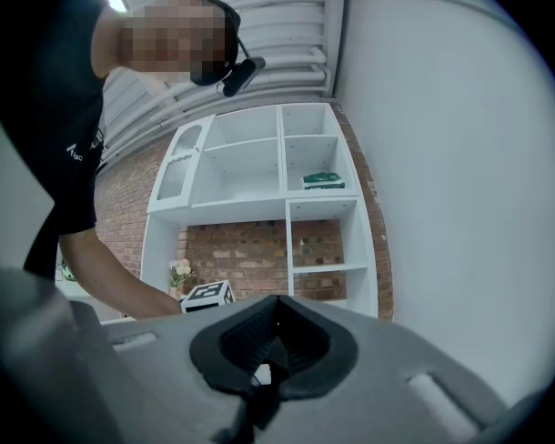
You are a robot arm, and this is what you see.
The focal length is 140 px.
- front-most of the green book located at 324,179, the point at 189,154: the green book located at 324,179
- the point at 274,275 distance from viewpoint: 73.7 cm
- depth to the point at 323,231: 78.4 cm
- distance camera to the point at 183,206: 54.3 cm
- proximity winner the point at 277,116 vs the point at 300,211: the point at 300,211
